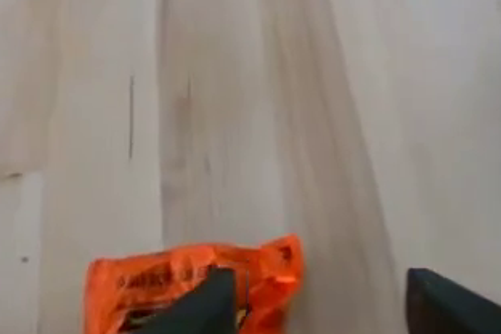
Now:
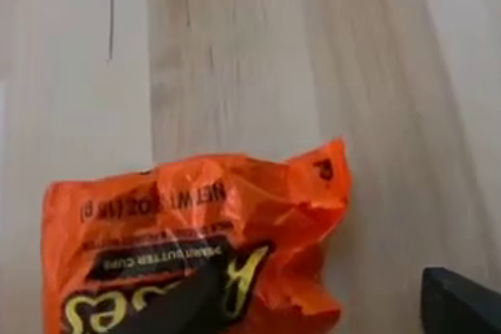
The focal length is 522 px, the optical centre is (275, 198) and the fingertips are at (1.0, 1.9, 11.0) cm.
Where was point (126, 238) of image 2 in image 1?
[147, 302]
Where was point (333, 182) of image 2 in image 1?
[291, 263]
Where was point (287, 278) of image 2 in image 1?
[260, 331]
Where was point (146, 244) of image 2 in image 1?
[162, 306]
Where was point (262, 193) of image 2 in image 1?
[244, 271]
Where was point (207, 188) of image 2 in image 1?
[205, 267]
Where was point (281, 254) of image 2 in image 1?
[256, 314]
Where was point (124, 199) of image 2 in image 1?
[147, 274]
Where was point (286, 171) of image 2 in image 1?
[259, 254]
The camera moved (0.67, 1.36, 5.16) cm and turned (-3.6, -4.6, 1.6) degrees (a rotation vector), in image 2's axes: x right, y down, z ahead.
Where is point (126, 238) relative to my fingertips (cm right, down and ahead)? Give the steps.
Same point in image 1: (147, 302)
Lens distortion: small
With the camera's turn undone = (147, 302) rotated by (3.6, 4.6, -1.6) degrees = (194, 270)
Shift in x = 194 − 126 = 68 px
Pixels from centre = 194 − 275 = -81 px
Depth = (focal length × move right − pixels from centre × move ahead) ÷ shift = (522 × 0.67 − (-81) × 5.16) ÷ 68 = (349.74 − (-417.96)) ÷ 68 = 767.7 ÷ 68 = 11.3 cm
Right of the camera = (x − centre x) × depth ÷ focal length = (126 − 275) × 11.3 ÷ 522 = -3.2 cm
Down from the camera = (y − centre y) × depth ÷ focal length = (238 − 198) × 11.3 ÷ 522 = 0.9 cm
Offset = (right, down, depth) − fingertips = (-3.2, 0.9, 11.3) − (1.0, 1.9, 11.0) = (-4.2, -1.0, 0.3) cm
Between the fingers? maybe
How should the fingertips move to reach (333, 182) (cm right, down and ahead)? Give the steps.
Same point in image 1: (291, 263)
Lens distortion: small
With the camera's turn undone = (291, 263) rotated by (3.6, 4.6, -1.6) degrees = (334, 229)
Shift in y = 229 − 182 = 47 px
Pixels from centre = 229 − 198 = 31 px
Depth = (focal length × move down − pixels from centre × move ahead) ÷ shift = (522 × 1.36 − 31 × 5.16) ÷ 47 = (709.92 − 159.96) ÷ 47 = 549.96 ÷ 47 = 11.7 cm
Right of the camera = (x − centre x) × depth ÷ focal length = (333 − 275) × 11.7 ÷ 522 = 1.3 cm
Down from the camera = (y − centre y) × depth ÷ focal length = (182 − 198) × 11.7 ÷ 522 = -0.4 cm
Offset = (right, down, depth) − fingertips = (1.3, -0.4, 11.7) − (1.0, 1.9, 11.0) = (0.3, -2.3, 0.7) cm
Between the fingers? no
